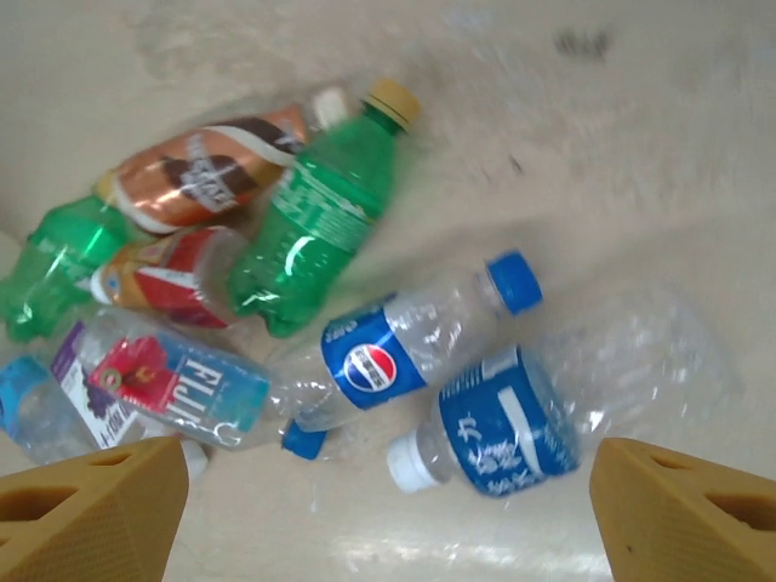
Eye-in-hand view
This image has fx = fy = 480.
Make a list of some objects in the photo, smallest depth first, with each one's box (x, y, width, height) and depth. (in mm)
1. Fiji water bottle: [388, 289, 349, 208]; 206 mm
2. clear bottle blue label: [439, 347, 139, 150]; 210 mm
3. clear bottle blue cap: [487, 251, 55, 64]; 233 mm
4. Fiji water bottle: [268, 251, 273, 181]; 244 mm
5. clear bottle blue label: [321, 296, 105, 114]; 245 mm
6. green plastic bottle: [228, 79, 192, 258]; 257 mm
7. Fiji water bottle: [78, 307, 200, 142]; 281 mm
8. clear bottle blue label: [89, 332, 180, 100]; 284 mm
9. red labeled plastic bottle: [91, 227, 156, 102]; 286 mm
10. clear bottle blue cap: [281, 421, 46, 40]; 289 mm
11. brown labeled bottle: [95, 86, 257, 149]; 297 mm
12. green plastic bottle: [0, 195, 144, 147]; 358 mm

